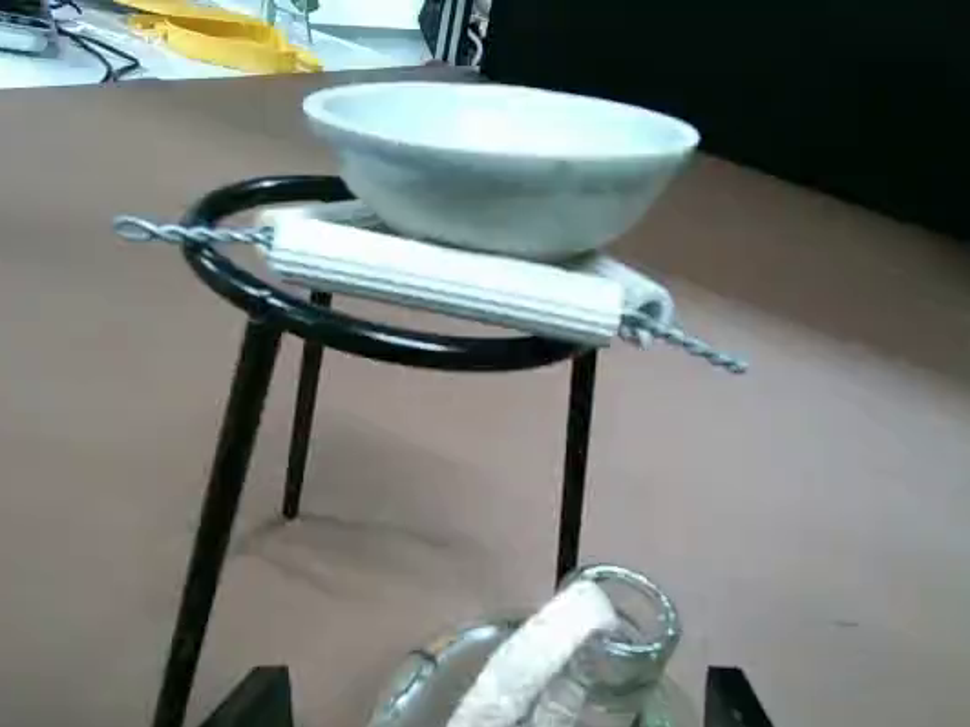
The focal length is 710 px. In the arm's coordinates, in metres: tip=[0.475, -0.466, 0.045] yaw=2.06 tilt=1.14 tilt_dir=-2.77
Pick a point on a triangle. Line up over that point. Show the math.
Triangle: pixel (444, 276)
Where the gripper would land: (502, 678)
Offset right in the picture: about -0.028 m
Offset up in the picture: about 0.003 m
Picture right, in the arm's axes = (cos(yaw), sin(yaw)) = (cos(2.06), sin(2.06)) = (-0.470, 0.883)
Picture up, in the arm's axes = (-sin(yaw), cos(yaw)) = (-0.883, -0.470)
Move = offset right * picture right + offset up * picture up = -0.028 * (-0.470, 0.883) + 0.003 * (-0.883, -0.470) = (0.011, -0.026) m
Goal = tip + move = (0.475, -0.466) + (0.011, -0.026) = (0.486, -0.492) m
Length of the move = sqrt(0.011^2 + (-0.026)^2) = 0.028 m
Lined up before the move (within 0.02 m)? 0.028 >= 0.02, so no
